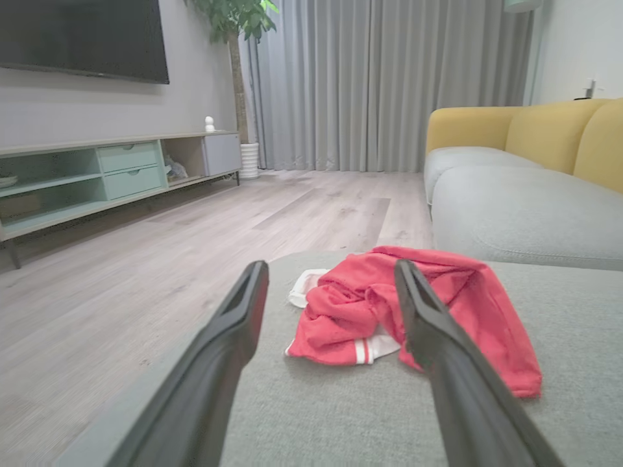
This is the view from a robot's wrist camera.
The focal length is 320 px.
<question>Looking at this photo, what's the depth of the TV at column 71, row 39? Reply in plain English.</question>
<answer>It's about 1.77 m away.</answer>
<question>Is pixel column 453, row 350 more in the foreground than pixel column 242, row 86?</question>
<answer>Yes.</answer>
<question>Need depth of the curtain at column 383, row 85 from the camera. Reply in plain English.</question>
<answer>I'd estimate 3.39 m.</answer>
